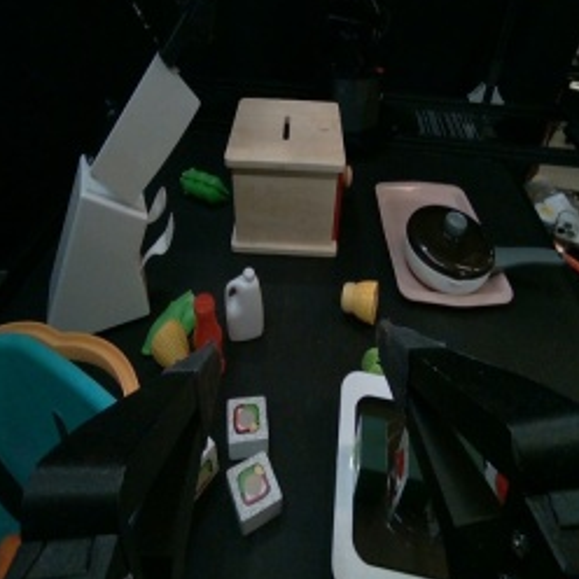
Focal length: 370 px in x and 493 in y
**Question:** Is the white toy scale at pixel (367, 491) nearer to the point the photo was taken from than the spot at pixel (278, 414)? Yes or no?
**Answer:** Yes.

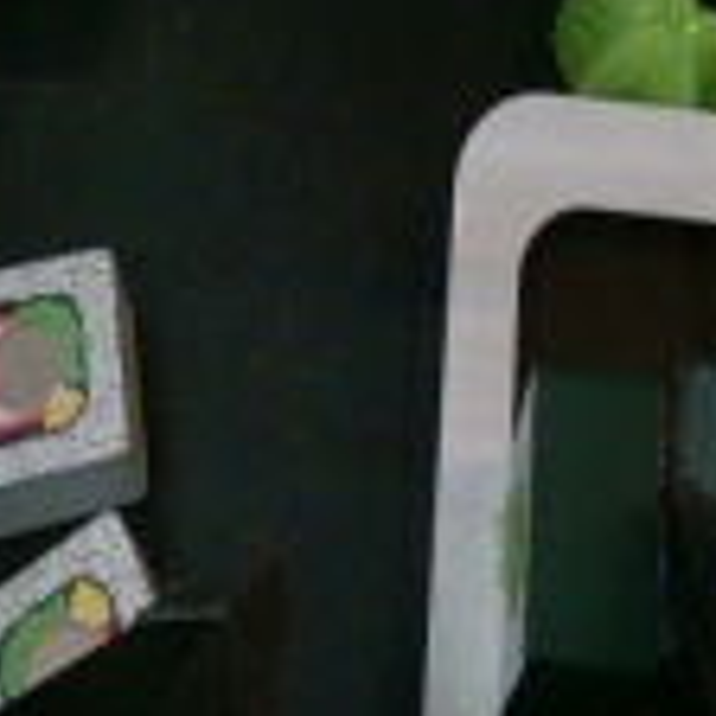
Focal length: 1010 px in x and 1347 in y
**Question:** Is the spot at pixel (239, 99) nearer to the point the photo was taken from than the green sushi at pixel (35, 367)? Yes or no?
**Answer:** No.

